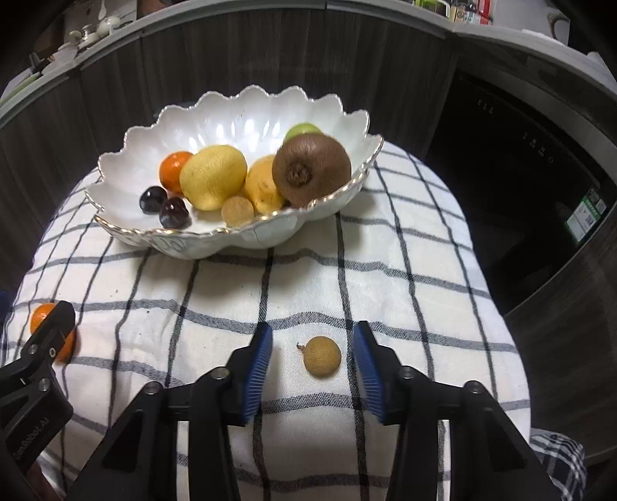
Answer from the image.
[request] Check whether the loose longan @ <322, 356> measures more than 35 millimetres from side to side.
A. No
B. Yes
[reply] A
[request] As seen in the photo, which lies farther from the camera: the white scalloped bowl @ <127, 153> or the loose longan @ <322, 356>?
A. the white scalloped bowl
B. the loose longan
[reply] A
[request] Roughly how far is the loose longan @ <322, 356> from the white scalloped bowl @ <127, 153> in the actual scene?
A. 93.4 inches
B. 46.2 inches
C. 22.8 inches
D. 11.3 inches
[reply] D
